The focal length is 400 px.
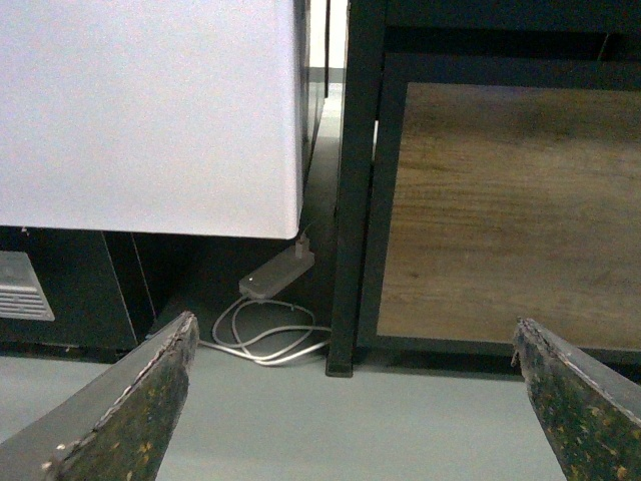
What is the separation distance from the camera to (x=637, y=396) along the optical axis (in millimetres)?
70

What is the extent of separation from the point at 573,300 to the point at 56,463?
0.698 meters

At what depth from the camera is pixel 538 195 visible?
1.737 ft

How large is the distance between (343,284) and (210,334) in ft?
1.209

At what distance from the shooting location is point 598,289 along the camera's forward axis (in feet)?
1.949

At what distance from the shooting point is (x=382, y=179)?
0.537 meters

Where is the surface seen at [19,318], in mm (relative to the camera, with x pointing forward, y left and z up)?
(749, 568, -139)

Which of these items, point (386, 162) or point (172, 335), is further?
point (386, 162)

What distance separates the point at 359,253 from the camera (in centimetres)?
61.4

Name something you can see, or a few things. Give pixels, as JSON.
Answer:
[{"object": "white cabinet", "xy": [151, 111]}]

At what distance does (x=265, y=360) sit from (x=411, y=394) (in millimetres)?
291

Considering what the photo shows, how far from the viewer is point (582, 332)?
632mm

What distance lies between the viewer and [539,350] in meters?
0.089

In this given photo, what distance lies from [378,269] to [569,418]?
534 mm

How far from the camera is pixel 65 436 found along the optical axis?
6.0 cm

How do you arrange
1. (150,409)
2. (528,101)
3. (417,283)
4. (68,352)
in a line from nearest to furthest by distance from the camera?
1. (150,409)
2. (528,101)
3. (417,283)
4. (68,352)

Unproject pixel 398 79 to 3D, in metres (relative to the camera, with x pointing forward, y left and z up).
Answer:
(0.475, -0.094, 0.197)

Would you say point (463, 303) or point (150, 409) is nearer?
point (150, 409)
